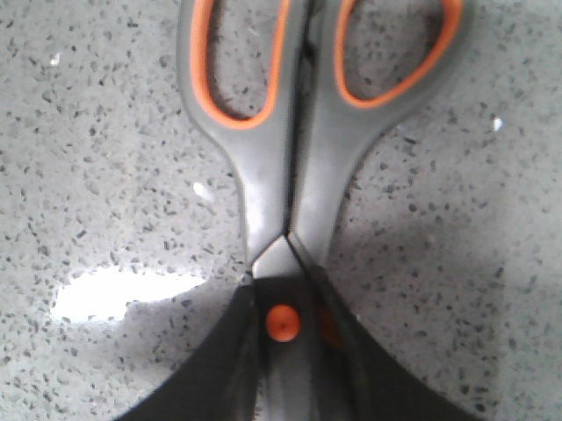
Q: Depth of point [553, 31] from the viewer? (Unit: centimeters) Leave out the unit.
A: 12.3
Q: What's the spatial distance between point [541, 370] and point [274, 327]? (Unit: centimeters) Leave out the unit.
A: 8.1
Q: Range to point [100, 331]? (Unit: centimeters) Leave out the unit.
A: 12.9
